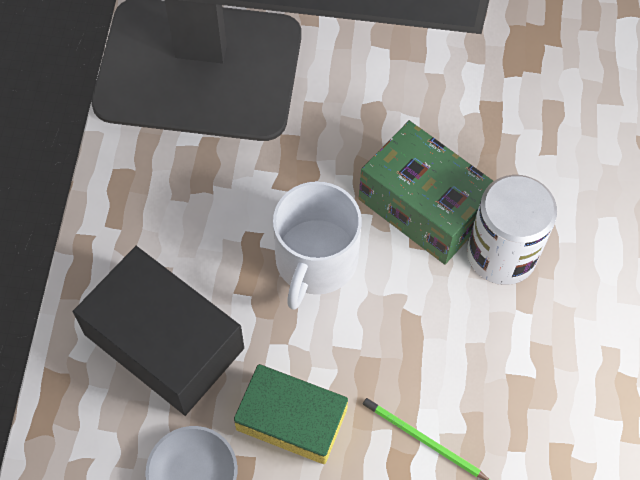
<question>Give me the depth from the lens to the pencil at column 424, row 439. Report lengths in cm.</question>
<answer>107.1 centimeters</answer>
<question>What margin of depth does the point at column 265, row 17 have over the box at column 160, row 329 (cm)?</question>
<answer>22.9 centimeters</answer>
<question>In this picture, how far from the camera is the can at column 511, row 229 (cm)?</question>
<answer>105.6 centimeters</answer>
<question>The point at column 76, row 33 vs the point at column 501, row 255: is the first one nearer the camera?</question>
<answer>nope</answer>
